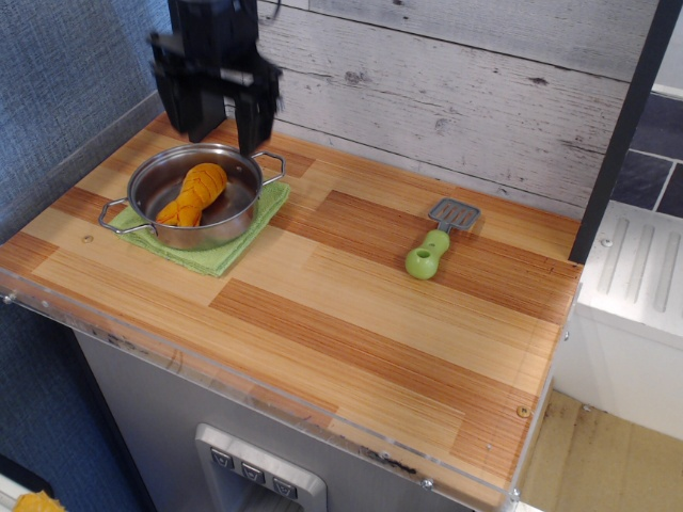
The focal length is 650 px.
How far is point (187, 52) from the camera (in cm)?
41.5
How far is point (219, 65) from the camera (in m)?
0.41
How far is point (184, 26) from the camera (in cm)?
40.3
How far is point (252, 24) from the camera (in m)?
0.43
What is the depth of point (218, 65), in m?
0.41
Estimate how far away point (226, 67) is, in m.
0.41
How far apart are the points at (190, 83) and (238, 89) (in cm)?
3.9
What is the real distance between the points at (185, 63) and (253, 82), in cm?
6.3
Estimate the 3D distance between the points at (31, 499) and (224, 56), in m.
0.28
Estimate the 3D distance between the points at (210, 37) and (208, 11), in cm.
1.7
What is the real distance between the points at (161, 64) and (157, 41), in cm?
1.5
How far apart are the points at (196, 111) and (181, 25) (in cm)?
8.0
